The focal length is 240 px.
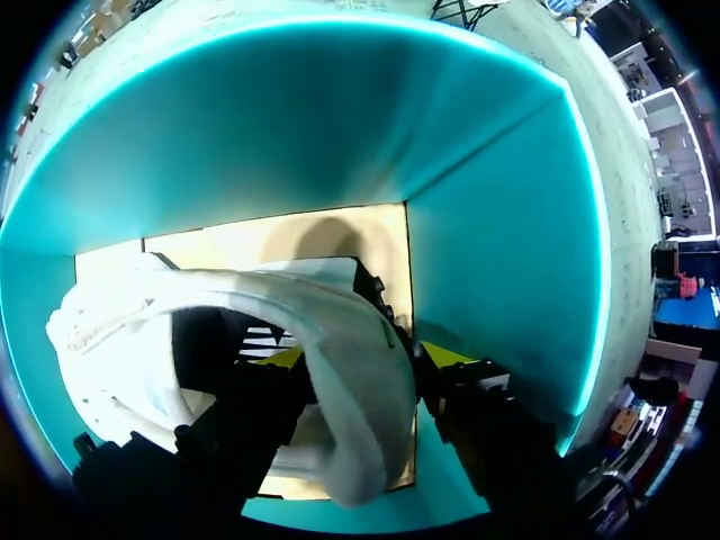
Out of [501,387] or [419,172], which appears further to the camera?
[419,172]

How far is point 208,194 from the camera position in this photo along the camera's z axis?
3.38 inches

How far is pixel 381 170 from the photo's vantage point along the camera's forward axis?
0.096m

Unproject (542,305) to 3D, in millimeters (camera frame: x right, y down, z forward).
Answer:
(52, 14, 55)

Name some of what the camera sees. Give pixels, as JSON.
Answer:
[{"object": "shoe", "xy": [145, 314]}]

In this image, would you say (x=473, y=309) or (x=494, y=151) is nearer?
(x=494, y=151)

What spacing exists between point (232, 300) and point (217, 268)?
9.8 centimetres

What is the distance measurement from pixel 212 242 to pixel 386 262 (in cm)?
12.2

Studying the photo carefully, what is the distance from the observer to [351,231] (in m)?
0.156

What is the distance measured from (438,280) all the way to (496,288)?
48mm

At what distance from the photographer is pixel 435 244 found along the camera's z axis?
4.90 inches

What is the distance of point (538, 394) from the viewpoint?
5.2 cm

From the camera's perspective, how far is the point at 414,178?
0.108 m

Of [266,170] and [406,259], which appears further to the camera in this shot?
[406,259]

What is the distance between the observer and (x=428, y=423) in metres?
0.149

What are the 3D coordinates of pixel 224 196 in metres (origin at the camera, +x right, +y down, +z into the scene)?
(-0.065, -0.029, 0.094)

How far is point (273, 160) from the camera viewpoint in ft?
0.235

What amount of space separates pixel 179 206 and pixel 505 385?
158mm
